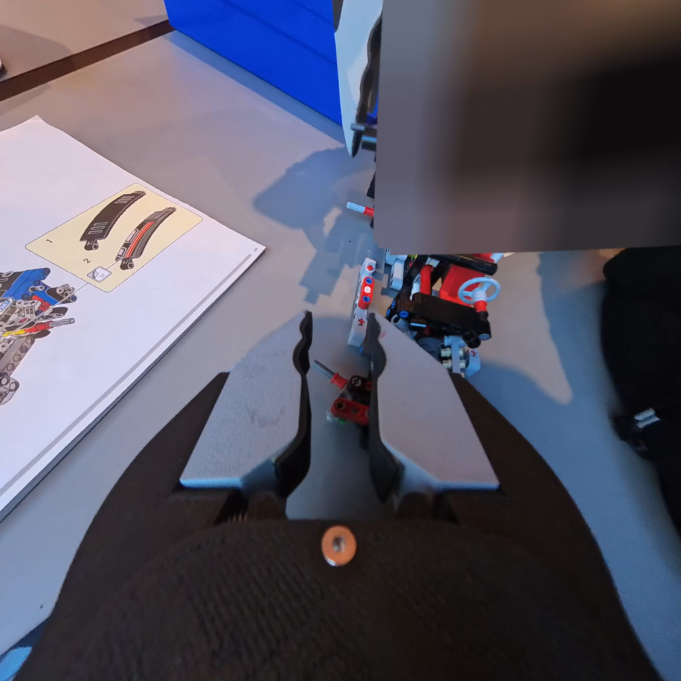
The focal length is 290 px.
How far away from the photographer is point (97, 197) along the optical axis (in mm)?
204

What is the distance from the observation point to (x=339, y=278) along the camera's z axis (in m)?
0.224

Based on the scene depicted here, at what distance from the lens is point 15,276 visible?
0.537ft

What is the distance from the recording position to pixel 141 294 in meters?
0.177

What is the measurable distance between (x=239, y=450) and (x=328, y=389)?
110 millimetres

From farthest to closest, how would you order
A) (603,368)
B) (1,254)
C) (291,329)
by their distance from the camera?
(603,368) > (1,254) > (291,329)

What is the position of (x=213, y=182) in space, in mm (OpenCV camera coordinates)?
(-104, -129, 242)

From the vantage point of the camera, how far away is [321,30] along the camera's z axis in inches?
10.92

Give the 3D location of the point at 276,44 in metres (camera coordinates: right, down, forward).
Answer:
(-0.067, -0.307, 0.307)

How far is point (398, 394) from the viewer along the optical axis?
86mm

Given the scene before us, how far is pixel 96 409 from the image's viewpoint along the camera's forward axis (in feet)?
0.464

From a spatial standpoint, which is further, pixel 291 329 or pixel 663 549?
pixel 663 549

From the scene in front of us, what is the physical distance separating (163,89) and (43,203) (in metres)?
0.186

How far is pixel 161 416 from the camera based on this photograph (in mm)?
150

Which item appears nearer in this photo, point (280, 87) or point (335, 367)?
point (335, 367)

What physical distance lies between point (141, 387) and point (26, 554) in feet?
0.241

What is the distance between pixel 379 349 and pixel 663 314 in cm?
28.8

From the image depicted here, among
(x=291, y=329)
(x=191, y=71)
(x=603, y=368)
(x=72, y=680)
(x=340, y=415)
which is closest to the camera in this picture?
(x=72, y=680)

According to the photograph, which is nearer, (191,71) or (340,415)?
(340,415)

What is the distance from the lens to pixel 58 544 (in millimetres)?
118

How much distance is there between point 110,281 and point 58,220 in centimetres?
6.0

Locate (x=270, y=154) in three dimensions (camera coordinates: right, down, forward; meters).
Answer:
(-0.066, -0.176, 0.280)

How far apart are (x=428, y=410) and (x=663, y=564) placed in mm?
227
